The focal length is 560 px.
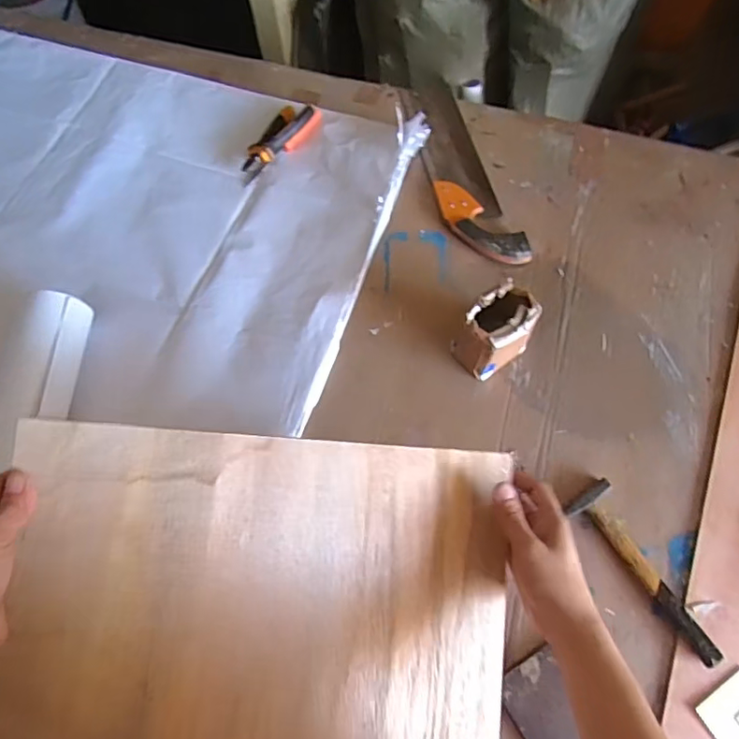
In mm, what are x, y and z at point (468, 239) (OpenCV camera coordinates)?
(140, -185, 802)

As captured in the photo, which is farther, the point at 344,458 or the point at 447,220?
the point at 447,220

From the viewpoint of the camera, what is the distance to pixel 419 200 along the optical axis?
842mm

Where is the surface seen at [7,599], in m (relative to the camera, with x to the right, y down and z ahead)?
(-0.252, 0.160, 0.393)

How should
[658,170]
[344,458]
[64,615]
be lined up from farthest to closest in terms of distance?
[658,170] > [344,458] > [64,615]

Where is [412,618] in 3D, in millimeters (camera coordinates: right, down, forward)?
(38, 218, 494)

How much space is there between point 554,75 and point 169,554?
4.423 ft

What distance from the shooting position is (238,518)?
1.511ft

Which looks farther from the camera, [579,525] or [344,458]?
[579,525]

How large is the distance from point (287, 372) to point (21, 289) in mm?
357

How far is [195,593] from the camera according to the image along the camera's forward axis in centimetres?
44.3

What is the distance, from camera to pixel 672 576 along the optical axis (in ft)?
2.036

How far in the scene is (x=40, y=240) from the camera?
2.554 ft

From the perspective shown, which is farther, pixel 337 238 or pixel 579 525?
pixel 337 238

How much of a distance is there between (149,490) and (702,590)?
580mm

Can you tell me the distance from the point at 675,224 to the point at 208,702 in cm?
83.6

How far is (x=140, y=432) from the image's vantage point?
1.468 ft

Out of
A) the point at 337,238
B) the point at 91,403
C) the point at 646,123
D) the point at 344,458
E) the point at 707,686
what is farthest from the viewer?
the point at 646,123

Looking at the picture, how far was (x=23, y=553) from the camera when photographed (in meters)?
0.403

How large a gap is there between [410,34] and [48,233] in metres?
0.995

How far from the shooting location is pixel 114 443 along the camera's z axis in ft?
1.440

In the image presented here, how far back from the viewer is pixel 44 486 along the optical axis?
0.416 meters

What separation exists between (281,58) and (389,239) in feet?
2.821
